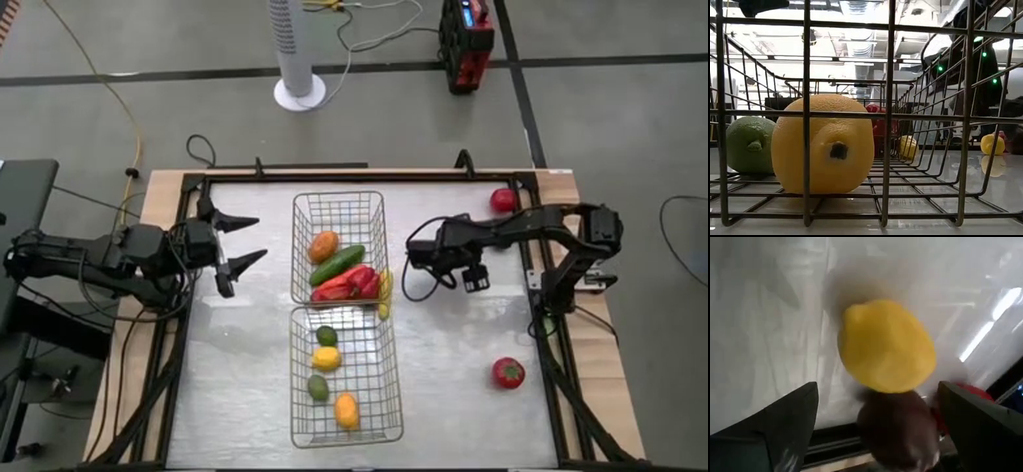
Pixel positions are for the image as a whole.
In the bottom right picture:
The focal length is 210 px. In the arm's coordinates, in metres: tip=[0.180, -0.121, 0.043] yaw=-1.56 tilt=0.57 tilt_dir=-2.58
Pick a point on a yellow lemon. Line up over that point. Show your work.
Yellow lemon: at (887, 345)
Spot straight below the gripper: (875, 382)
Offset right in the picture ≈ 0.008 m
Offset up in the picture ≈ 0.020 m
Picture right, in the arm's axes = (cos(yaw), sin(yaw)) = (cos(-1.56), sin(-1.56)) = (0.011, -1.000)
Picture up, in the arm's axes = (-sin(yaw), cos(yaw)) = (1.000, 0.011)
Move = offset right · picture right + offset up · picture up = 0.008 · (0.011, -1.000) + 0.020 · (1.000, 0.011) = (0.020, -0.008) m
New position = tip + move = (0.180, -0.121) + (0.020, -0.008) = (0.200, -0.129) m
Distance to move = √(0.020² + (-0.008)²) = 0.022 m
Lined up to begin with (within 0.02 m)? 0.022 ≥ 0.02, so no
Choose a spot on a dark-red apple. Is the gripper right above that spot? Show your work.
Dark-red apple: at (898, 427)
Spot straight below the gripper: (875, 382)
Offset right in the picture ≈ 0.026 m
Offset up in the picture ≈ -0.075 m
Picture right, in the arm's axes = (cos(yaw), sin(yaw)) = (cos(-1.56), sin(-1.56)) = (0.011, -1.000)
Picture up, in the arm's axes = (-sin(yaw), cos(yaw)) = (1.000, 0.011)
Move = offset right · picture right + offset up · picture up = 0.026 · (0.011, -1.000) + (-0.075) · (1.000, 0.011) = (-0.075, -0.027) m
New position = tip + move = (0.180, -0.121) + (-0.075, -0.027) = (0.105, -0.148) m
Distance to move = √((-0.075)² + (-0.027)²) = 0.080 m
Lined up (within 0.02 m)? 0.080 ≥ 0.02, so no
